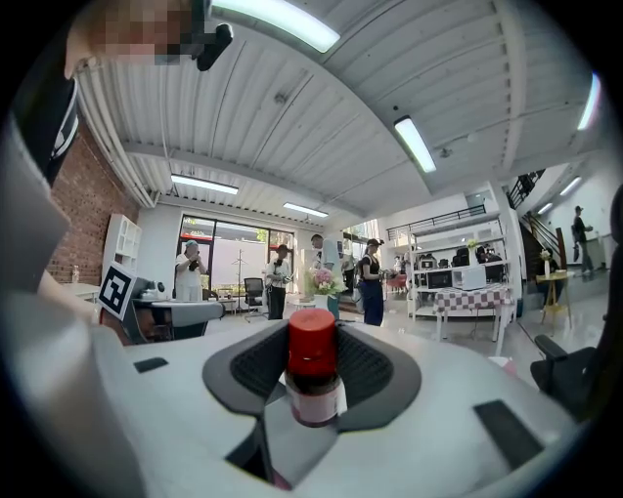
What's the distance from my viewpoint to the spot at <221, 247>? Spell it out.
three hundred eighty-four centimetres
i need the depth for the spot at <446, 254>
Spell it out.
five hundred two centimetres
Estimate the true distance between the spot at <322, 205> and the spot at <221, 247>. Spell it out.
three hundred five centimetres
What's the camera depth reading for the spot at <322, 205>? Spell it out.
three hundred sixty-eight centimetres
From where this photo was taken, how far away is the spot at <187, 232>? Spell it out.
three hundred thirty-three centimetres
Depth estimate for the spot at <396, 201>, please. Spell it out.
three hundred fifty-four centimetres
